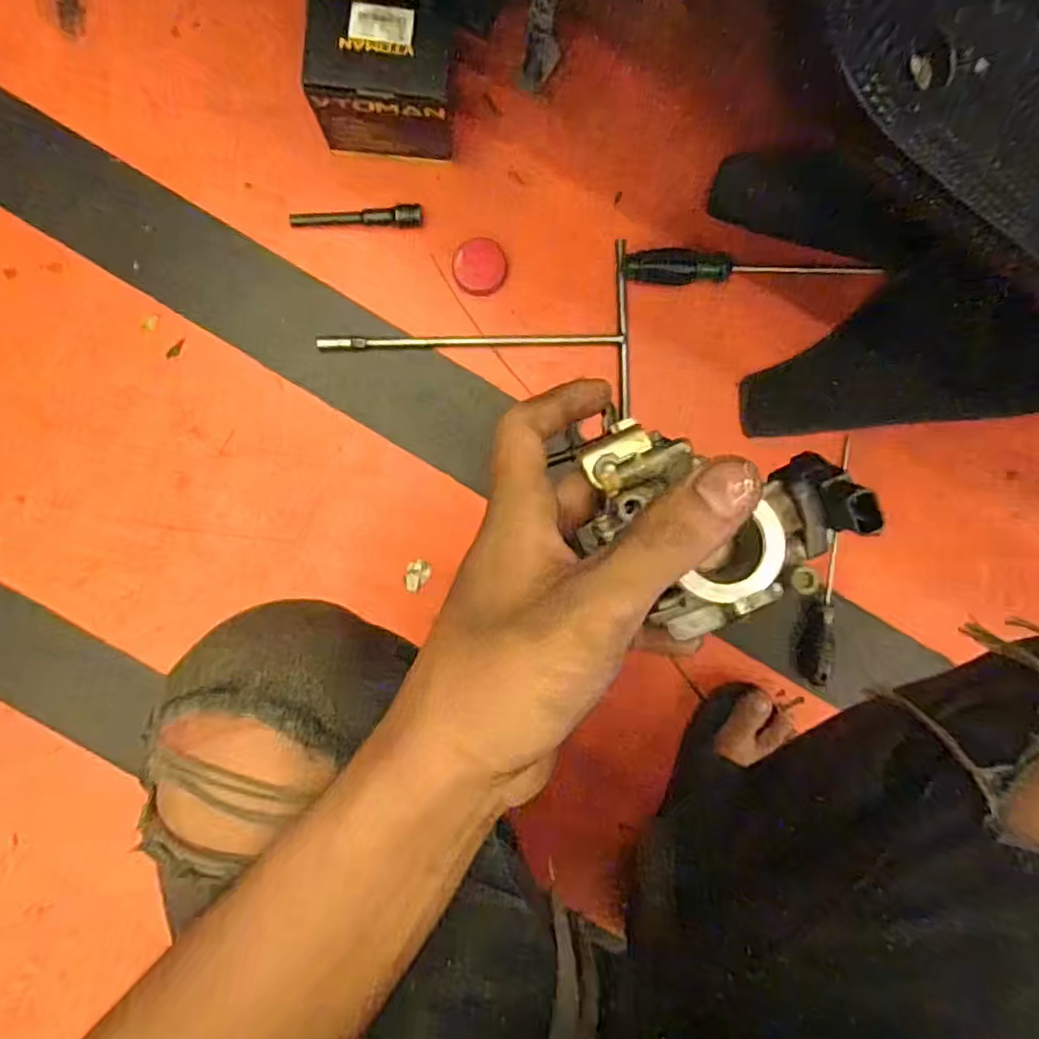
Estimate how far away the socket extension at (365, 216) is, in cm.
59.4
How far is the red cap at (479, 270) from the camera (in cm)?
60.0
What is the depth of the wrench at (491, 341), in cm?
60.3
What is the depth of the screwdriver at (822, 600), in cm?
60.8
